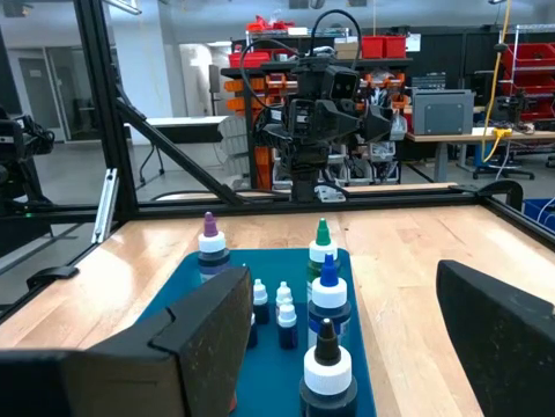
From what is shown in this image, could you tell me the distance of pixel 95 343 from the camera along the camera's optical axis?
40.8cm

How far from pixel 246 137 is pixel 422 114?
1.169 m

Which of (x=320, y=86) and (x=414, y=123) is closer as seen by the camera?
(x=320, y=86)

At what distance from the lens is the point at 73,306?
0.485 meters

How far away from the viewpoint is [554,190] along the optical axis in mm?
2952

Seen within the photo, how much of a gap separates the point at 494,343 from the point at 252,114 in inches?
97.69

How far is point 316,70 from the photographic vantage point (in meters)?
0.613

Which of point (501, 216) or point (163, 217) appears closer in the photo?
point (501, 216)

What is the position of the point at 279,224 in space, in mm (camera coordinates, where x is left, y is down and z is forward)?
(-5, 30, 723)

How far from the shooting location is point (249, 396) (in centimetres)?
31.9

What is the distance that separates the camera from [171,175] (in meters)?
3.965

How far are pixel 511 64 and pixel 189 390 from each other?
4129 mm

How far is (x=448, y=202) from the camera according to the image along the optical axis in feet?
2.482

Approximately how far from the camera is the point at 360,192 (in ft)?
2.696

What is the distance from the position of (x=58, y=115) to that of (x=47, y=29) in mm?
913

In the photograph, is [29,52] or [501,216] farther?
[29,52]

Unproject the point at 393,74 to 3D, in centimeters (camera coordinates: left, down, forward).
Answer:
(-69.4, -79.6, 218.1)
